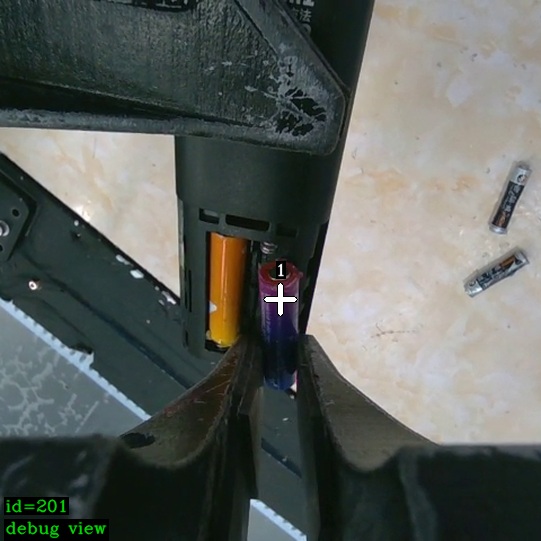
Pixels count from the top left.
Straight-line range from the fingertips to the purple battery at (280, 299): 2.9 centimetres.
